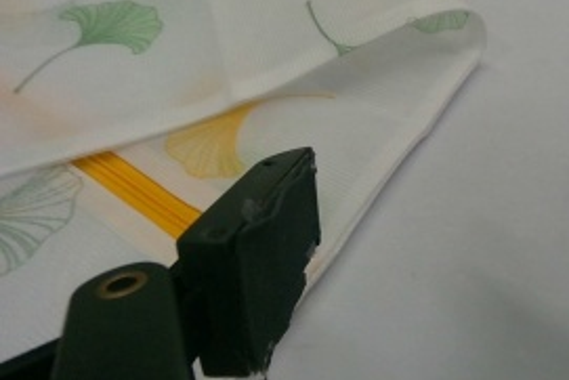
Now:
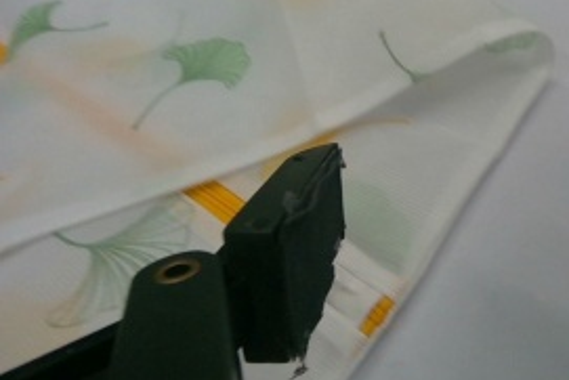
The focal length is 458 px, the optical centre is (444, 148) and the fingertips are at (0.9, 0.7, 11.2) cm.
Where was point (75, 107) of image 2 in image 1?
out of view
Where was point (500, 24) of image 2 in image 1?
[433, 0]
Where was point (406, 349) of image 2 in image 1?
[318, 331]
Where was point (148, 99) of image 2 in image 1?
[36, 61]
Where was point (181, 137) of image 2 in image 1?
[73, 103]
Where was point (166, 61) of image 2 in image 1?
[63, 22]
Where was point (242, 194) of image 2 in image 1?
[142, 166]
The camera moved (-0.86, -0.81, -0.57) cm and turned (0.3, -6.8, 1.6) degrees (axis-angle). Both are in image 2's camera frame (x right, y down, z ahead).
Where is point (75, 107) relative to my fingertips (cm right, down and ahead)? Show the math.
In image 1: out of view, so can't triangulate
Depth ≈ 22.2 cm
Right of the camera ≈ -18.1 cm
Down from the camera ≈ -2.0 cm
Offset = (right, down, depth) − fingertips = (-18.1, -2.0, 22.2) − (0.9, 0.7, 11.2) = (-19.0, -2.7, 11.0) cm
Between the fingers? no
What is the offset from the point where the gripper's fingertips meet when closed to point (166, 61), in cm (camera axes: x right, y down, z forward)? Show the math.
In image 1: (63, 22)
Lens distortion: small, but the parallax is too slight for a reliable depth
Depth ≈ 23.5 cm
Right of the camera = (x − centre x) × depth / focal length = (166 − 444) × 23.5 / 458 = -14.3 cm
Down from the camera = (y − centre y) × depth / focal length = (61 − 148) × 23.5 / 458 = -4.5 cm
Offset = (right, down, depth) − fingertips = (-14.3, -4.5, 23.5) − (0.9, 0.7, 11.2) = (-15.2, -5.2, 12.3) cm
Between the fingers? no
